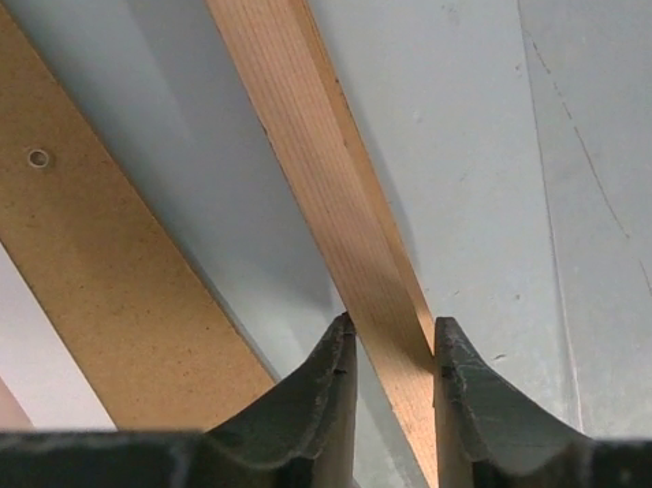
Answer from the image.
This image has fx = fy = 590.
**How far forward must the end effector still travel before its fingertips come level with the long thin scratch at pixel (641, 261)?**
1.2 inches

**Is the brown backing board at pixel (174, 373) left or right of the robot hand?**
left

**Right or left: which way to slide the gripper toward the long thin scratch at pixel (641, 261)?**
right

